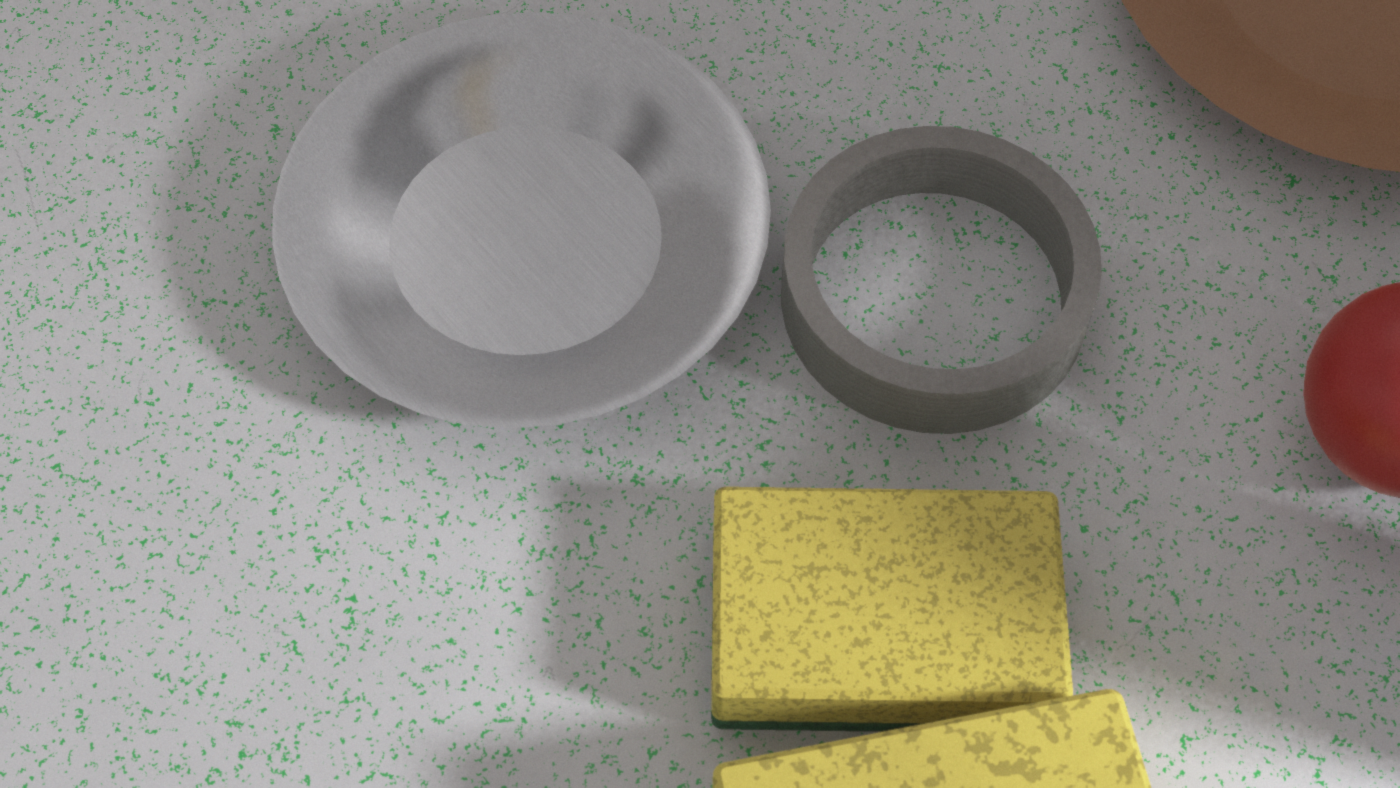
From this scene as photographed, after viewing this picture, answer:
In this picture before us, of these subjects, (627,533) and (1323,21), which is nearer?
(627,533)

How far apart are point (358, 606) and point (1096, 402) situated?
219mm

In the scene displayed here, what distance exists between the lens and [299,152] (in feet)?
2.046

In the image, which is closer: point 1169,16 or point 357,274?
point 357,274

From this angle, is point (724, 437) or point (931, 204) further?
point (931, 204)

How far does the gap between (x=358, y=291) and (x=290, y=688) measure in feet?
0.395

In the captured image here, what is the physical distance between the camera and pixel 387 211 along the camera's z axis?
63.1cm

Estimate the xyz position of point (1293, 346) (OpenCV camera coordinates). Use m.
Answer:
(0.176, -0.014, 0.616)

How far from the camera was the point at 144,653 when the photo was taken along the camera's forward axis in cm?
56.7

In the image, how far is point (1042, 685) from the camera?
21.08 inches

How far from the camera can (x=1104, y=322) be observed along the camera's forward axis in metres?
0.619

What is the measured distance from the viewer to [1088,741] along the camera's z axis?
1.688 feet

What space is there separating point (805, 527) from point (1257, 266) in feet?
0.573

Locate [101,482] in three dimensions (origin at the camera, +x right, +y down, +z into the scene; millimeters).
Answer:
(-170, 25, 592)

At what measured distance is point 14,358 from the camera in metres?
0.612

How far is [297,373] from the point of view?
0.610 meters

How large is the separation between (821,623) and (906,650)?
23mm
